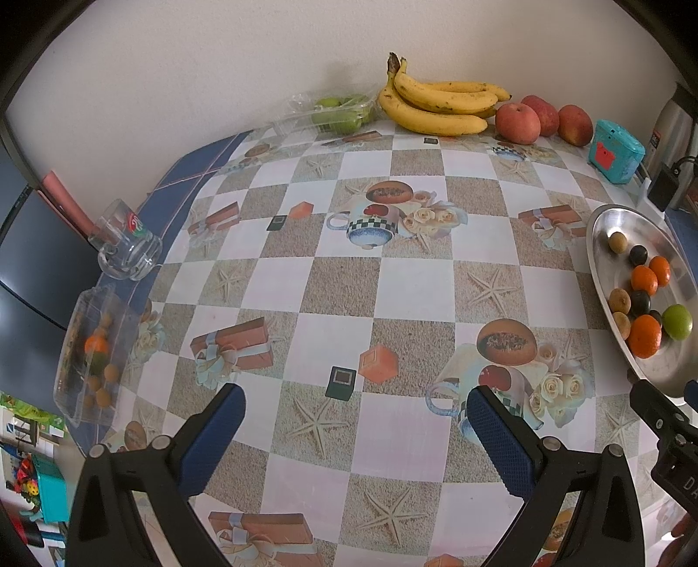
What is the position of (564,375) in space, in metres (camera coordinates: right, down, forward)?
(0.169, 0.055, 0.160)

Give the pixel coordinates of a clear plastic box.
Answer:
(94, 349)

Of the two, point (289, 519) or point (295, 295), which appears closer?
point (289, 519)

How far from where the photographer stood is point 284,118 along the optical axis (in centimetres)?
35.2

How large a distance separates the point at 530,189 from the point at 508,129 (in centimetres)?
12.2

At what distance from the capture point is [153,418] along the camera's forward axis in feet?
0.693

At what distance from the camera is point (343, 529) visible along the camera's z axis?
0.474ft

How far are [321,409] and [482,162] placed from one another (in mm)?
336

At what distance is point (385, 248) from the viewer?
24.8 centimetres

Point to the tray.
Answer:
(610, 244)

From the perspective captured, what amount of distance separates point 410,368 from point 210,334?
19.5cm

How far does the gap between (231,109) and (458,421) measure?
0.680m

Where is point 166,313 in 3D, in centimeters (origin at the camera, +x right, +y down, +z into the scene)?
(-23.0, 0.8, 27.2)

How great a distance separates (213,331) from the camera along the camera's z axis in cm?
24.4

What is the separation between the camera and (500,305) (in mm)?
200

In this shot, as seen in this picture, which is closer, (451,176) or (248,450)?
(248,450)

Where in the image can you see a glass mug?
(126, 248)

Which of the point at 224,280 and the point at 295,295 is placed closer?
the point at 295,295

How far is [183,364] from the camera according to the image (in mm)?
233

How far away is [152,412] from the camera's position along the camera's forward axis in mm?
215
